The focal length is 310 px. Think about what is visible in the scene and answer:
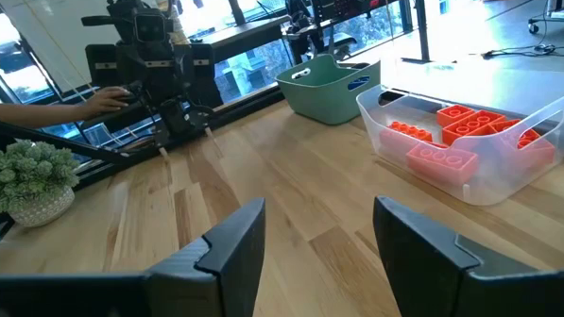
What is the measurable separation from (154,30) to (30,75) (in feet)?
9.610

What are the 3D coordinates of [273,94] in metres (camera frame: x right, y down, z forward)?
(-0.020, -0.157, 0.759)

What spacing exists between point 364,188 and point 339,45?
3097 mm

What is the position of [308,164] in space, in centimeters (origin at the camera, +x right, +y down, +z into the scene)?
(3.9, 0.9, 45.0)

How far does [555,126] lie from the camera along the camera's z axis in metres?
0.261

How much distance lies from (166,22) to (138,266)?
389mm

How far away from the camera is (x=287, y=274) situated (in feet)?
0.948

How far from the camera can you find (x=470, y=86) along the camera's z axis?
444 millimetres

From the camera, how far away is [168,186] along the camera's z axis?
21.06 inches

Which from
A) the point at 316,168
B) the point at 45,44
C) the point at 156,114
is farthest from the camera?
the point at 45,44

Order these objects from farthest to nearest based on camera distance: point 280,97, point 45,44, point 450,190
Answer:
point 45,44, point 280,97, point 450,190

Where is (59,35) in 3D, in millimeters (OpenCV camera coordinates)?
(-1816, -1006, 2551)

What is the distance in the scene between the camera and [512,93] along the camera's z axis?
0.386 metres

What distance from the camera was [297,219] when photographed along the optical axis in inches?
13.86

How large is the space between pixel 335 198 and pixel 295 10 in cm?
268.6

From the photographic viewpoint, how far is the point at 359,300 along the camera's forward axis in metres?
0.243

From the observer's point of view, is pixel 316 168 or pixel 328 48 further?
pixel 328 48

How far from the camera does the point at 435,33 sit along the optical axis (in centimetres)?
355.0

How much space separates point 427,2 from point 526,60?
1590mm

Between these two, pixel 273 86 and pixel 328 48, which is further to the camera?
pixel 328 48

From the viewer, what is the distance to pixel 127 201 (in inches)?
21.05

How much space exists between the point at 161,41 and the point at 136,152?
26.2cm

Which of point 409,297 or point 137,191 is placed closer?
point 409,297
